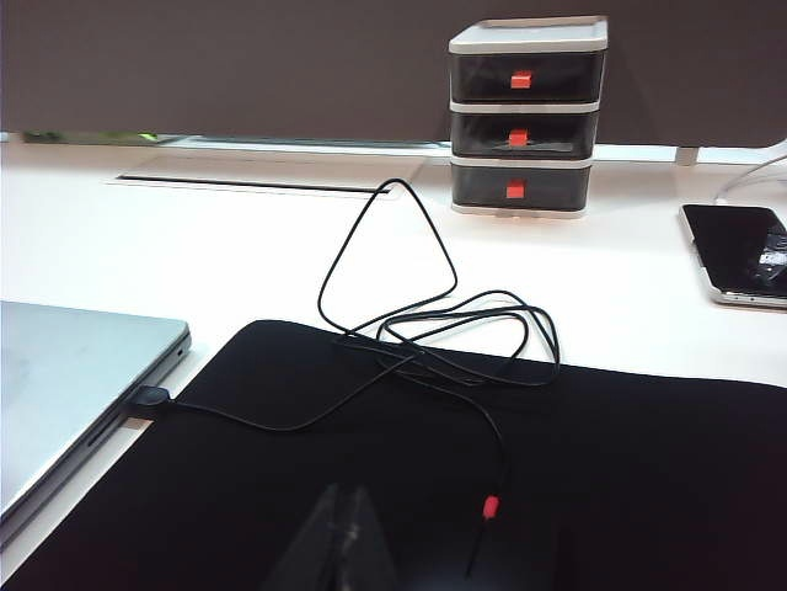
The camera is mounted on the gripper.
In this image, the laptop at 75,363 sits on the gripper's left.
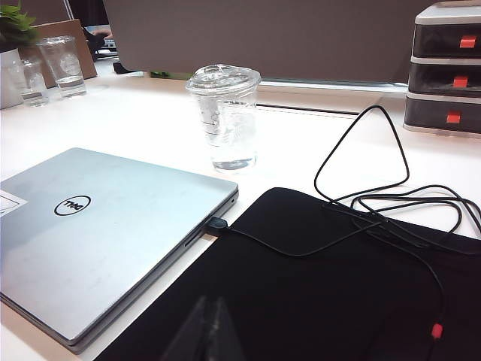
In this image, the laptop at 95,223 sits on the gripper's left.
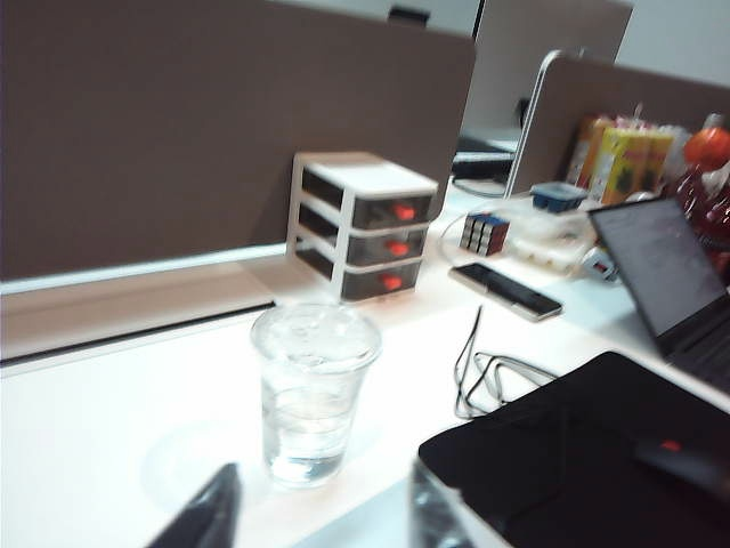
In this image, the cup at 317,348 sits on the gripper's left.
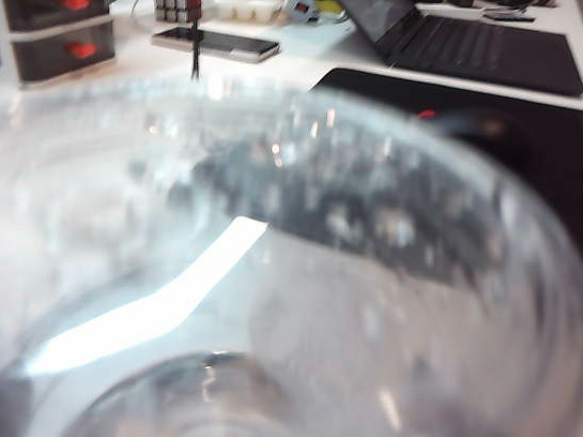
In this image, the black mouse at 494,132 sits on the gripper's right.
